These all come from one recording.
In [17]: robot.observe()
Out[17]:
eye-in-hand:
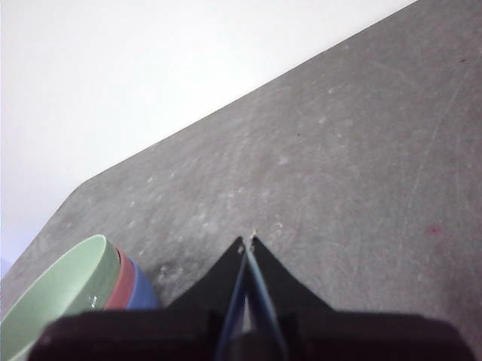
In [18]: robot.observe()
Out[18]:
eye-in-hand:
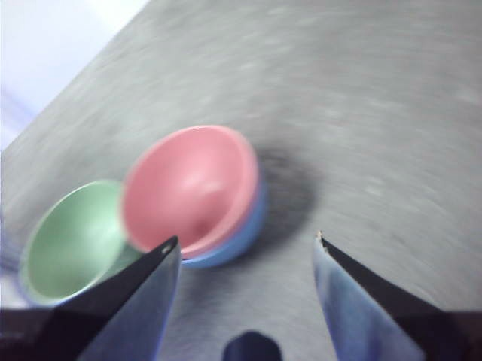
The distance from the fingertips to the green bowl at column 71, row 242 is 15 in.
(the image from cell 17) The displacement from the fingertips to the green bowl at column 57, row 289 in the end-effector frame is 9 in to the left, 7 in down and 8 in forward.
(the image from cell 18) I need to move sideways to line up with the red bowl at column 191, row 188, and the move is 3 in to the left.
